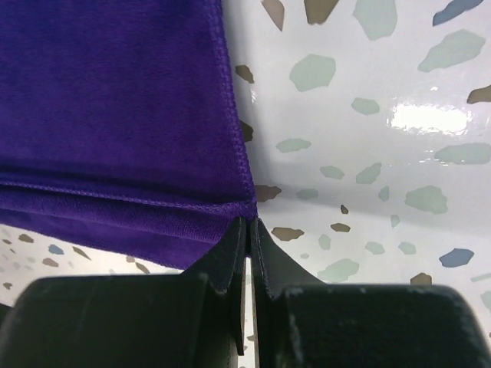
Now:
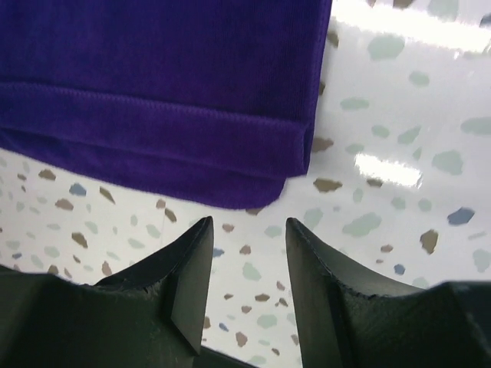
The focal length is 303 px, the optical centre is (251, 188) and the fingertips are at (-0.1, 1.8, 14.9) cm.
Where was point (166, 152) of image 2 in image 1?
[109, 222]
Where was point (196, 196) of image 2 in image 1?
[152, 255]
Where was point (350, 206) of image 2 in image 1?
[320, 253]
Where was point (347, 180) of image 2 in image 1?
[308, 227]
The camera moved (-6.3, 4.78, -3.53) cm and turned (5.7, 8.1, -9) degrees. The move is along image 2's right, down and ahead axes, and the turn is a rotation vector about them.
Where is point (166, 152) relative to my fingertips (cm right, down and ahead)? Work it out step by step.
Match in image 1: (109, 222)
Lens distortion: small
Without the rotation = (109, 222) rotated by (-5.7, -8.1, 9) degrees = (44, 228)
Shift in x = 44 − 166 = -122 px
Pixels from centre = 44 − 251 = -207 px
Depth = (focal length × move right − pixels from centre × move ahead) / shift = (303 × (-6.3) − (-207) × (-3.53)) / (-122) = (-1908.9 − 730.71) / (-122) = -2639.61 / (-122) = 21.6 cm
Right of the camera = (x − centre x) × depth / focal length = (166 − 251) × 21.6 / 303 = -6.1 cm
Down from the camera = (y − centre y) × depth / focal length = (152 − 188) × 21.6 / 303 = -2.6 cm
From the fingertips = (right, down, depth) − fingertips = (-6.1, -2.6, 21.6) − (-0.1, 1.8, 14.9) = (-6.0, -4.4, 6.7) cm
Would closing now pinch that exact spot? no
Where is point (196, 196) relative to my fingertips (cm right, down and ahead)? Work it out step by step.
Match in image 1: (152, 255)
Lens distortion: small
Without the rotation = (152, 255) rotated by (-5.7, -8.1, 9) degrees = (86, 271)
Shift in x = 86 − 196 = -110 px
Pixels from centre = 86 − 251 = -165 px
Depth = (focal length × move right − pixels from centre × move ahead) / shift = (303 × (-6.3) − (-165) × (-3.53)) / (-110) = (-1908.9 − 582.45) / (-110) = -2491.35 / (-110) = 22.6 cm
Right of the camera = (x − centre x) × depth / focal length = (196 − 251) × 22.6 / 303 = -4.1 cm
Down from the camera = (y − centre y) × depth / focal length = (196 − 188) × 22.6 / 303 = 0.6 cm
From the fingertips = (right, down, depth) − fingertips = (-4.1, 0.6, 22.6) − (-0.1, 1.8, 14.9) = (-4.0, -1.2, 7.7) cm
Would closing now pinch that exact spot? no
